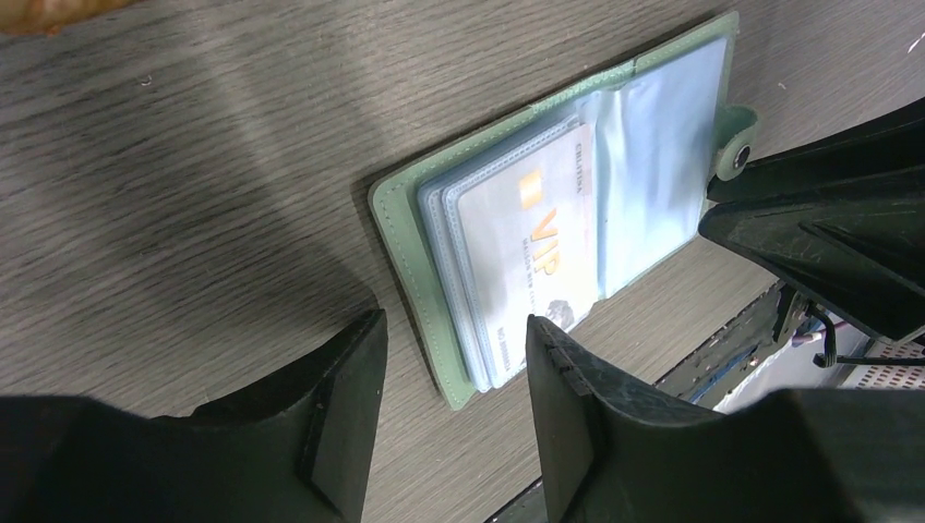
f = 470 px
What side-to-side motion aligns the claw with the pale credit card? Answer in a sentence.
=> I'd say 0.024 m to the right.
How far forward is the pale credit card, measured from the fingertips along where the gripper points? Tell me briefly.
=> About 0.025 m.
